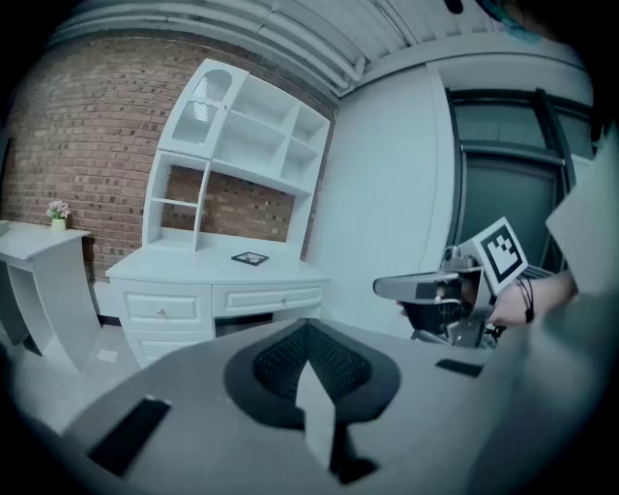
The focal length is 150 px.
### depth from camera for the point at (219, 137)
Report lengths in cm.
62.2 centimetres

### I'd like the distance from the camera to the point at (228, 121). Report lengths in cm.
68.3 centimetres

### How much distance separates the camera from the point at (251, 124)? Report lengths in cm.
72.0 centimetres

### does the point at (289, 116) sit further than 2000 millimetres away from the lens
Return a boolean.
False

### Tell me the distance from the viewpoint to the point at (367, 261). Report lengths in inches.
39.6 inches

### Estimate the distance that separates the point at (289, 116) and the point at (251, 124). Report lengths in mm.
303 millimetres

